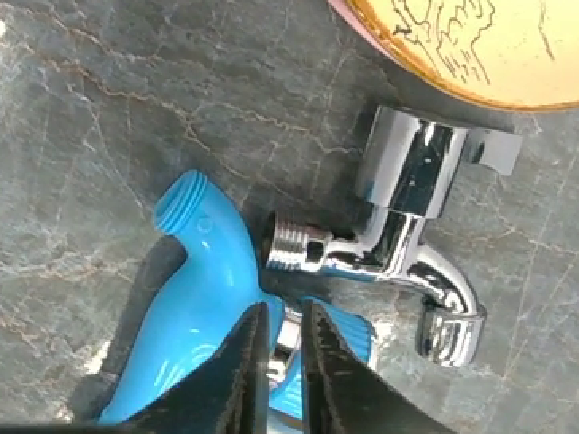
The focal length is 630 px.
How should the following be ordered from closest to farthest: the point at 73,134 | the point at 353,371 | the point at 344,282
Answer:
the point at 353,371 < the point at 73,134 < the point at 344,282

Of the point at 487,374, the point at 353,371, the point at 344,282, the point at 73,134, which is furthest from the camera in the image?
the point at 487,374

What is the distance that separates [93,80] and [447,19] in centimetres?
9.5

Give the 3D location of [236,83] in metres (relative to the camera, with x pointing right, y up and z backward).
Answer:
(-0.016, 0.039, -0.184)

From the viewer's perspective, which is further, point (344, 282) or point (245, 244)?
point (344, 282)

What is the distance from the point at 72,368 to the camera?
0.19 metres

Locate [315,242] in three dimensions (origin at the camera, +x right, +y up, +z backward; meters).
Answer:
(0.008, -0.008, -0.189)

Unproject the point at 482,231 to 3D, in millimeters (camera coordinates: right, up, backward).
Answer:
(72, -5, -232)

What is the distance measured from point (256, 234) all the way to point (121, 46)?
0.228 feet

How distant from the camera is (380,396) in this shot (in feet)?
0.29

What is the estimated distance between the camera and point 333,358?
10.6 centimetres

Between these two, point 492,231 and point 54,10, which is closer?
point 54,10

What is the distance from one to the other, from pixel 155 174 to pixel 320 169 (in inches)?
2.07

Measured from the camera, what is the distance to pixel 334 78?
194mm

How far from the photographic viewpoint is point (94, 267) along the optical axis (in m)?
0.19

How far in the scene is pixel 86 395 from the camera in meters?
0.20

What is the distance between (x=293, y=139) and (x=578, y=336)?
0.16 meters

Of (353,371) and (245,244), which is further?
(245,244)

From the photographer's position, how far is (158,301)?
0.601ft

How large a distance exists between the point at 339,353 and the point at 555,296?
17.8cm

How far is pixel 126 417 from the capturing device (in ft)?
0.27

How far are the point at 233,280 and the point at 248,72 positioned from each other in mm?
61

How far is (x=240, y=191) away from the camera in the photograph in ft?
0.64
